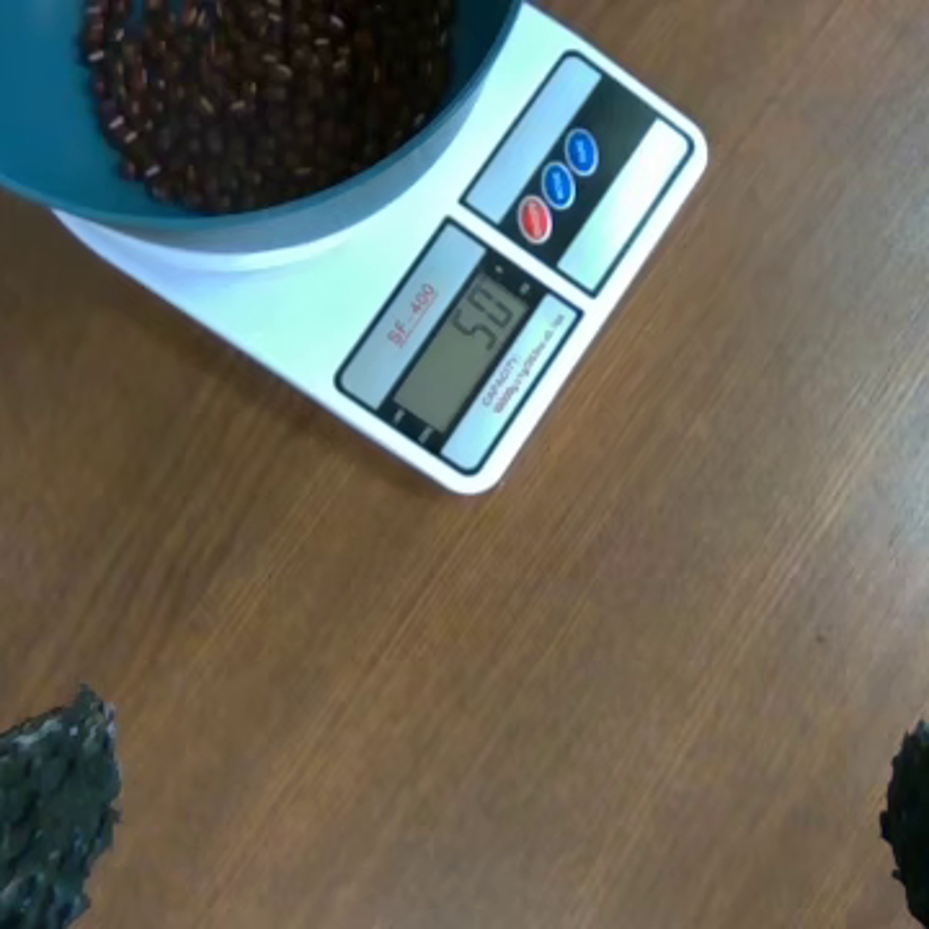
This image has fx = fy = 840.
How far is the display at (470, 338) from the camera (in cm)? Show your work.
True size ≈ 5.1 cm
Endpoints: (417, 414), (505, 290)
Size in the image = √((505 - 417)² + (414 - 290)²) = 152 px
Depth = focal length · true size / size in the image = 840 · 5.1 / 152 = 28.2 cm
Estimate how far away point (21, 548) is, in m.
0.28
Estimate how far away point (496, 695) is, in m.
0.28
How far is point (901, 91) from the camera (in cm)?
31.5
